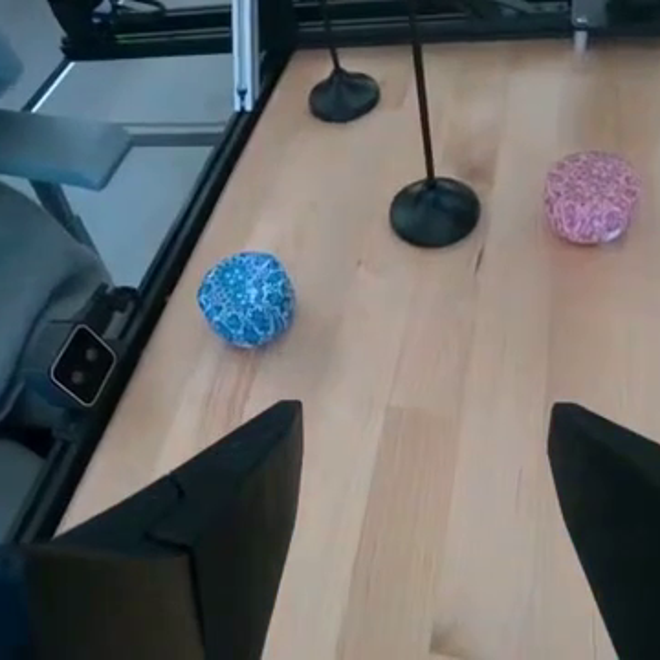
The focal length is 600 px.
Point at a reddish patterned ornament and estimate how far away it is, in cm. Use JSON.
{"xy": [593, 182], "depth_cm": 39.7}
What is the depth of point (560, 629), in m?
0.284
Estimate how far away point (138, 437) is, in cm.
39.0
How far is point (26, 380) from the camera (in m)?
0.362
